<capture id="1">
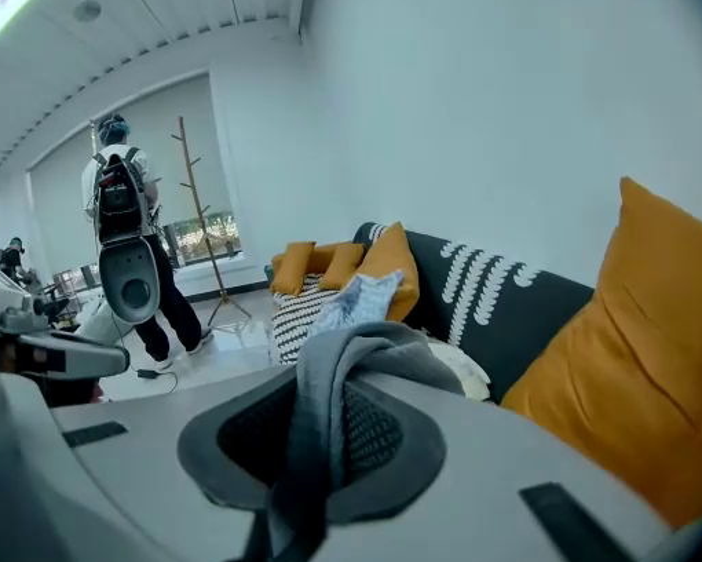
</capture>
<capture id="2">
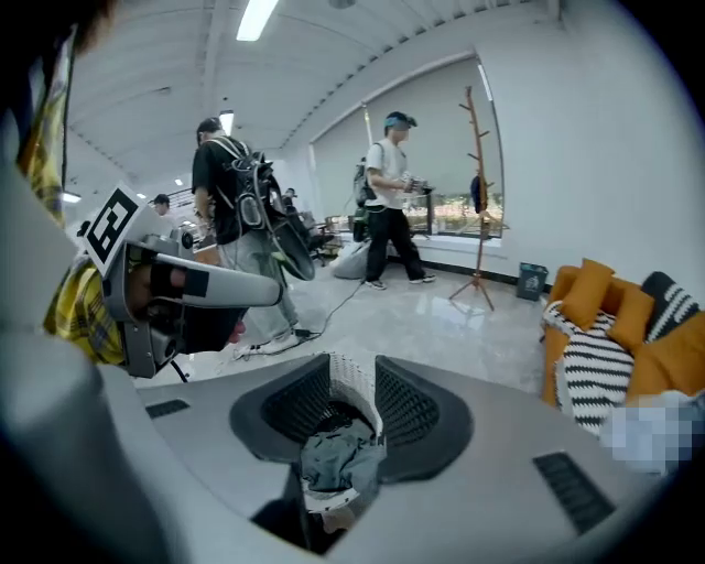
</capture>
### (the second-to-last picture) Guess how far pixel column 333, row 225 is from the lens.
Approximately 2.08 m.

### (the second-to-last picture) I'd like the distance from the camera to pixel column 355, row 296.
Somewhere near 0.59 m.

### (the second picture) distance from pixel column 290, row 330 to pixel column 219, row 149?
approx 1.19 m

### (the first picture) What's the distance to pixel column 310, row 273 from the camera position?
Approximately 1.29 m.

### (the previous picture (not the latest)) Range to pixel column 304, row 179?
Pixel column 304, row 179 sits about 1.85 m away.

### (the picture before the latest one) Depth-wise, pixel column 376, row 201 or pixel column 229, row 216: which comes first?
Pixel column 376, row 201 is closest.

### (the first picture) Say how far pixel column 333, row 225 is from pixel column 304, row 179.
I'd say 0.54 m.

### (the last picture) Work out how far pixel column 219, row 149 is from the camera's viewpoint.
The camera is 0.59 m from pixel column 219, row 149.

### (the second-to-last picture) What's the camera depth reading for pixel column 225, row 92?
About 1.35 m.

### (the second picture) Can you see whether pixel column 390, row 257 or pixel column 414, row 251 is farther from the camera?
Pixel column 390, row 257 sits farther back.

